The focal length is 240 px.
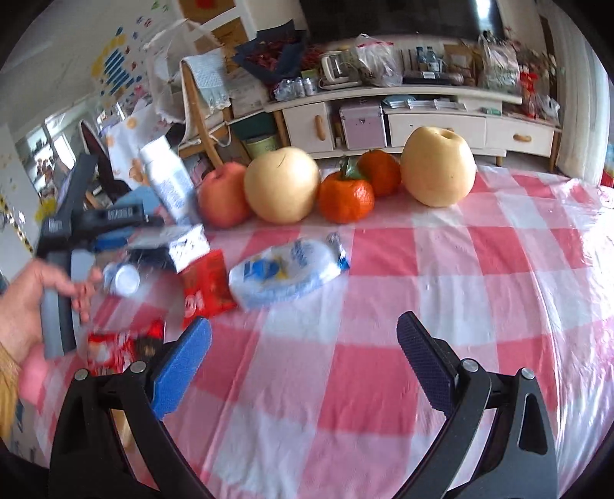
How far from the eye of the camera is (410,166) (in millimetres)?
201

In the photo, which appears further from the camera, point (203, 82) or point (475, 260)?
point (203, 82)

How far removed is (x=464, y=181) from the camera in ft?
0.566

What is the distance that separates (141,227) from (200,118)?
3.585 ft

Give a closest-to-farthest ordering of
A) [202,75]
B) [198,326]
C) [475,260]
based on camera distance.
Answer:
1. [198,326]
2. [475,260]
3. [202,75]

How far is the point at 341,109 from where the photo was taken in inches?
39.67

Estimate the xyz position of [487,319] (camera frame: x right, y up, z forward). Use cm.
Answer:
(12.5, -4.7, 12.0)

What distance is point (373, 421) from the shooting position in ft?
0.334

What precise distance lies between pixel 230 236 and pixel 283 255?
104mm

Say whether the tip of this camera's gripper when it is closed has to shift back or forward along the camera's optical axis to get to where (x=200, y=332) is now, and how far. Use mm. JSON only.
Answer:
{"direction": "back", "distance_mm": 33}

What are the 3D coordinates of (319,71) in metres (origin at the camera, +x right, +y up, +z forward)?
(0.084, 0.985, 1.014)

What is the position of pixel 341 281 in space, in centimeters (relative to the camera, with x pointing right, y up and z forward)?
(2.9, -2.3, 18.0)

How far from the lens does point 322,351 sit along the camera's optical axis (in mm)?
143

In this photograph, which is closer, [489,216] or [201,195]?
[489,216]

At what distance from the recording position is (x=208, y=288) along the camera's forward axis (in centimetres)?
18.3

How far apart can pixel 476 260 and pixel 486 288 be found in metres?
0.029

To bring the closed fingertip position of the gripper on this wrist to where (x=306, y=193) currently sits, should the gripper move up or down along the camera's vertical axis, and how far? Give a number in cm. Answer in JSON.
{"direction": "up", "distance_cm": 9.0}

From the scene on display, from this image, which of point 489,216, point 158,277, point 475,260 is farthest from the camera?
point 158,277

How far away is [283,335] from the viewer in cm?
15.8

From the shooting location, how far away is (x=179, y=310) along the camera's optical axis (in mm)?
200

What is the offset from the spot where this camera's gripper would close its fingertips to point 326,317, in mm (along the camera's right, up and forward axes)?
(15, -10, 31)

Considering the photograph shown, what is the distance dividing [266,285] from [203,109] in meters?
1.245

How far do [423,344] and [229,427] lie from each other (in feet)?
0.417

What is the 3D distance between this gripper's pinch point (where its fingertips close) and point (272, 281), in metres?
0.055

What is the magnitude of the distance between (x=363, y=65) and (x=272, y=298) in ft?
3.875

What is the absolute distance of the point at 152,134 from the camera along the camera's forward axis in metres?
1.004

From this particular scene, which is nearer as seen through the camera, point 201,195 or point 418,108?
point 201,195
